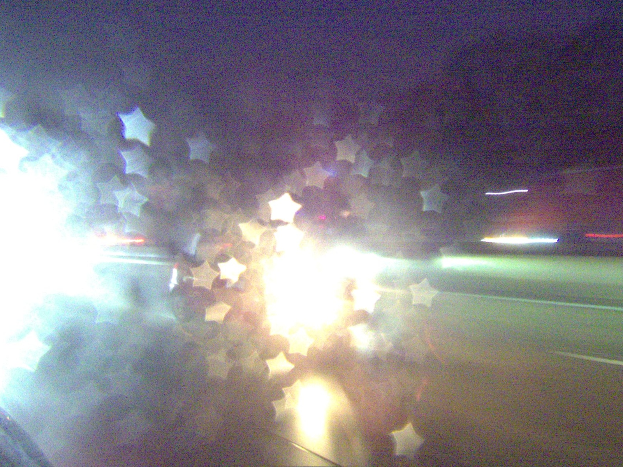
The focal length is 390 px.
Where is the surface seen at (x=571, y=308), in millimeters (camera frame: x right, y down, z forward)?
(5014, 1409, 7440)

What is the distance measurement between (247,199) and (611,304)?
67.5 m

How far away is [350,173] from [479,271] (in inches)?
2300

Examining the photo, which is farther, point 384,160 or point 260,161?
point 260,161

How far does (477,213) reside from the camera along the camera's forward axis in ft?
126

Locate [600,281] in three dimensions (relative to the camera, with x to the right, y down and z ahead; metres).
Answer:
(6.52, 1.06, 8.71)

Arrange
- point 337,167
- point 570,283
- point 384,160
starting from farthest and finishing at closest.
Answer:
1. point 337,167
2. point 384,160
3. point 570,283

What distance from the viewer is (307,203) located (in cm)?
5525

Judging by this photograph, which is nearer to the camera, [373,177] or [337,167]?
[373,177]

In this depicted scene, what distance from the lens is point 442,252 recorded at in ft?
42.7

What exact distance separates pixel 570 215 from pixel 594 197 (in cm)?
125

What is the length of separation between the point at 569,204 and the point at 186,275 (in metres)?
19.8

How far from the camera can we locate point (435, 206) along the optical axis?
42169 millimetres

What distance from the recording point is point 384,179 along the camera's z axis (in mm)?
45471

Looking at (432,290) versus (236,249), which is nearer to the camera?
(236,249)

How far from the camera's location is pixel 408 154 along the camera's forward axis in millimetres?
57247

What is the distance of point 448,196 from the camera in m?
41.7

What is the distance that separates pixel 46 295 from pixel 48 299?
2.65 ft

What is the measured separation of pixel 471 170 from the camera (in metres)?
43.7

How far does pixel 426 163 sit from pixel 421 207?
15970 millimetres

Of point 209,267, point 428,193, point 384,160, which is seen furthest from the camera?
point 384,160

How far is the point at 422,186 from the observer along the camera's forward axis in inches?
1672

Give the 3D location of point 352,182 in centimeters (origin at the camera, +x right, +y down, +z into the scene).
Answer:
(616, -735, 5780)
